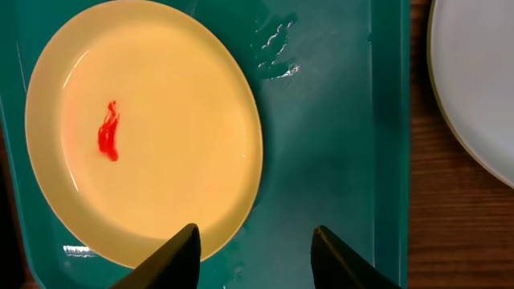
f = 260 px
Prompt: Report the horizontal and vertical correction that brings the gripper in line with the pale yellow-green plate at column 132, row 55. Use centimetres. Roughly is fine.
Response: left 9cm and up 5cm

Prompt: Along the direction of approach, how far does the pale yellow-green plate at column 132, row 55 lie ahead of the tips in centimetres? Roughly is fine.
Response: 13cm

